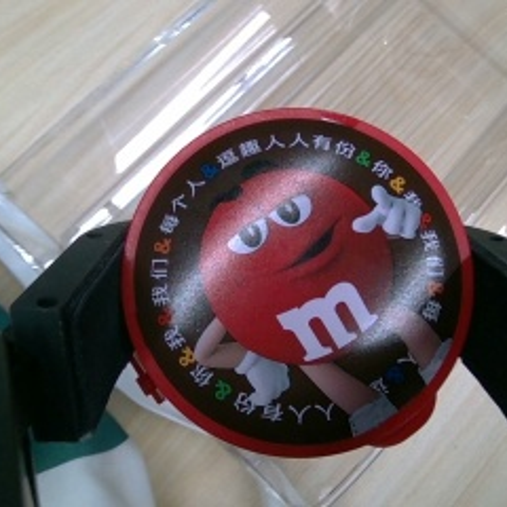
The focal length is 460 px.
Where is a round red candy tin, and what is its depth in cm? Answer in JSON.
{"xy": [298, 258], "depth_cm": 7.6}
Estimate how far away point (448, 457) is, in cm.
23.2
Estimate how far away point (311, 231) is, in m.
0.077
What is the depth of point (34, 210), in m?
0.234
